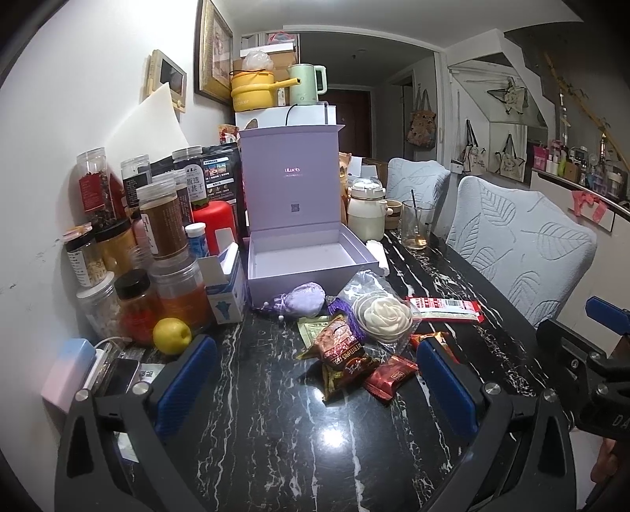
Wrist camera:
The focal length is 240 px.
The depth of the lemon @ (171, 336) is 27.4 centimeters.
The z-distance from the camera to the spot at pixel (427, 224) is 53.2 centimeters.
Depth-wise, of the purple sachet pouch @ (305, 301) and the spot at pixel (428, 83), the nearer is the purple sachet pouch @ (305, 301).
